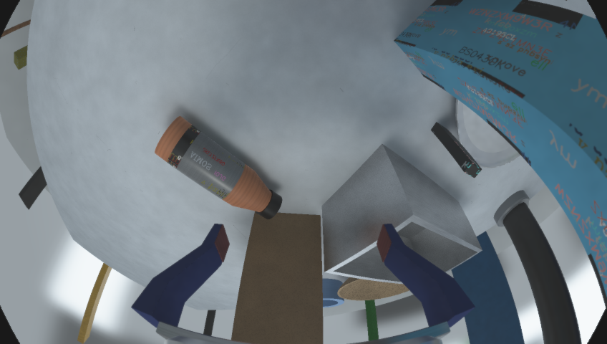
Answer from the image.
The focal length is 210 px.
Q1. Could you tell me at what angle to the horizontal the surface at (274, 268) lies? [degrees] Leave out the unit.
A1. 90

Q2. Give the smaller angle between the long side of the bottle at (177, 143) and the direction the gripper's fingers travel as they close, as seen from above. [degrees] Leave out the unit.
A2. 45

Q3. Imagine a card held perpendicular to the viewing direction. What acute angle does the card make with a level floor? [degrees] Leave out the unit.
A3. 41

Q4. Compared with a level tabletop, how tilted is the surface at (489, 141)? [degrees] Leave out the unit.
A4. 0

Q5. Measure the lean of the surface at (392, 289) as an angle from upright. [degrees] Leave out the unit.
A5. 43

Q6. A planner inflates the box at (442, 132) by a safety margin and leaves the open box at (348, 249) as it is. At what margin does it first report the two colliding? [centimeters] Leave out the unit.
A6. 4.3

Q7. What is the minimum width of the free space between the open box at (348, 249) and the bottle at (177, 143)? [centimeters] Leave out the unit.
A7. 5.4

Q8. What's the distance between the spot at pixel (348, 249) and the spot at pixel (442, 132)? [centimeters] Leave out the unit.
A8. 13.7

